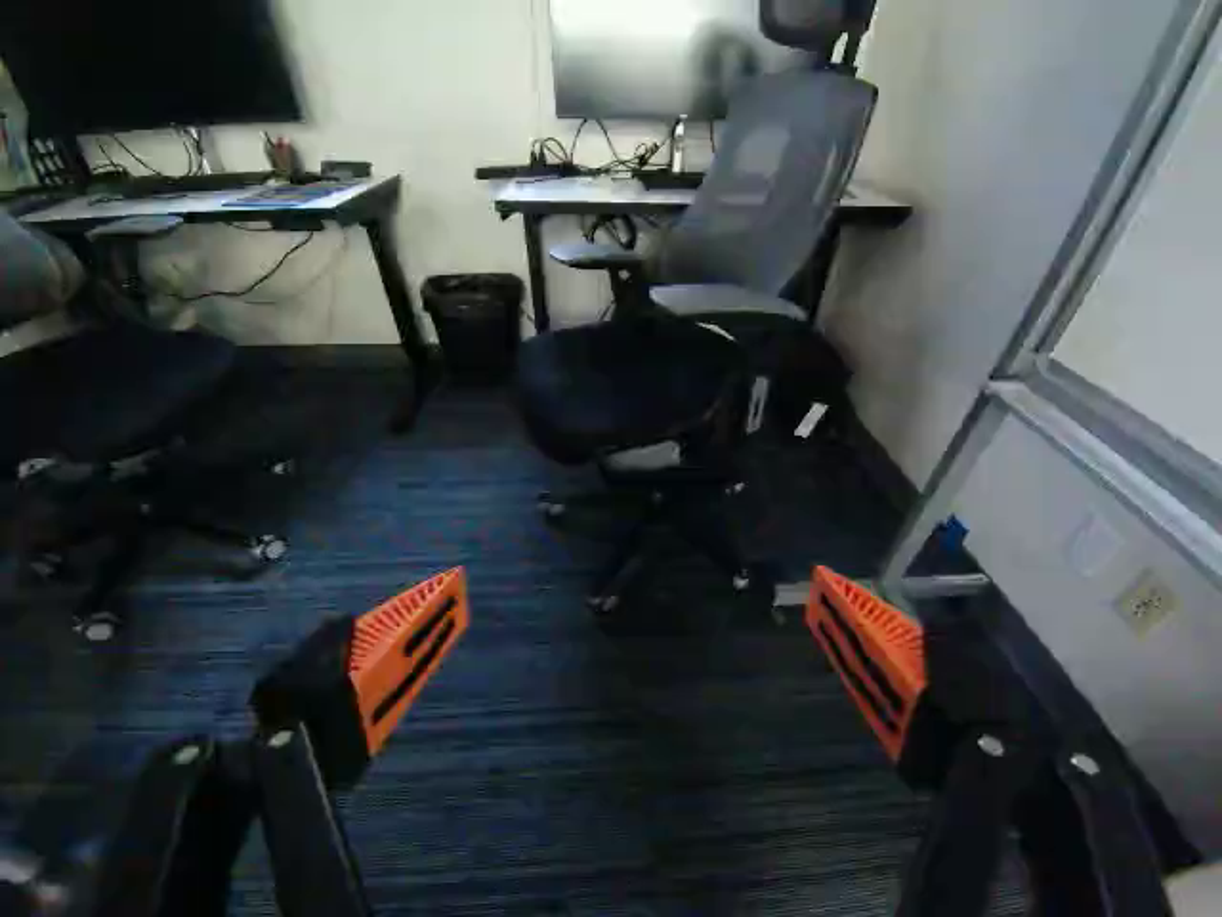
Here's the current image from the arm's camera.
(1) The black bin located at (x=472, y=325) less wide than 0.17 meters? Return a boolean.
Solution: False
(2) Compare the depth of the desk located at (x=558, y=193) and the gray chair located at (x=760, y=182); which is closer to the camera? Answer in a sentence.
Solution: Of the desk located at (x=558, y=193) and the gray chair located at (x=760, y=182), the camera is closer to the gray chair.
(3) The black bin located at (x=472, y=325) — depth, in meters? Answer in a sentence.
Solution: The distance from the camera to the black bin located at (x=472, y=325) is 1.83 meters.
